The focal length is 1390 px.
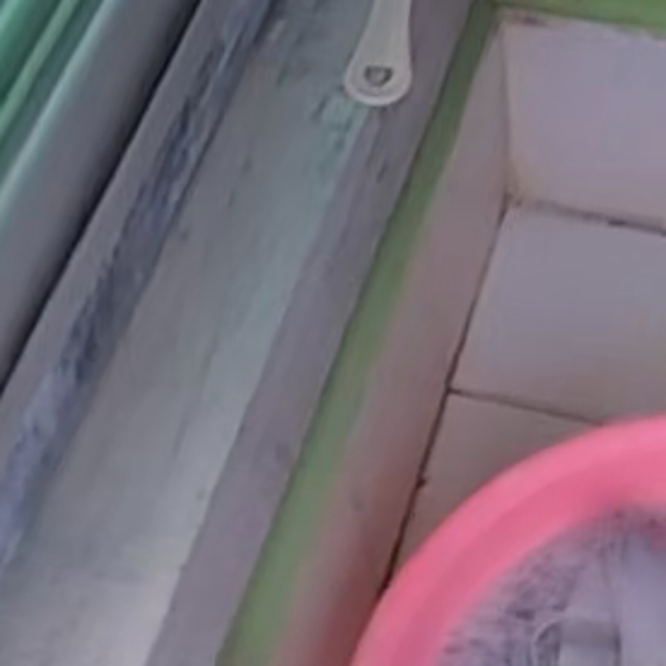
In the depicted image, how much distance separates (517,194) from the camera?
99.6 cm

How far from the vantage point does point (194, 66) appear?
2.019ft

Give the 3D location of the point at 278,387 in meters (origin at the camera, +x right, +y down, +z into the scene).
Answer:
(-0.023, 0.024, 0.602)

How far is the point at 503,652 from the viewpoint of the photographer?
720mm

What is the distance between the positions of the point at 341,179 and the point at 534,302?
37.8 cm

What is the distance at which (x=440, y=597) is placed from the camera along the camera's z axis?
0.730m

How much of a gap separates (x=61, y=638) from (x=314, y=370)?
0.188 m

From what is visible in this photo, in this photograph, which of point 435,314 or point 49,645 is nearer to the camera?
point 49,645

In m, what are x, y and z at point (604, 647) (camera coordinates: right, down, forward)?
(0.141, 0.164, 0.711)

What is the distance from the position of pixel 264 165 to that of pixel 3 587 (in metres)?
0.222

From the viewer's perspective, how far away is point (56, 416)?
1.788 feet

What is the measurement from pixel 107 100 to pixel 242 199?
8.5 centimetres

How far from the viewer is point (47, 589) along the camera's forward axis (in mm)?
531

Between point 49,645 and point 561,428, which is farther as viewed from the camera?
point 561,428

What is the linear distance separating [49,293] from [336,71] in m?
0.198

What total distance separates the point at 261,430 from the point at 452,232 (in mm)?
429

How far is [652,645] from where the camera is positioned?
708mm

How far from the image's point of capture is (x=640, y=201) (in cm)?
96.9

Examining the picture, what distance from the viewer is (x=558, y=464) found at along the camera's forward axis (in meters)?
0.737

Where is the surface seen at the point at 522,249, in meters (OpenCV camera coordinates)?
(0.136, -0.059, 0.991)
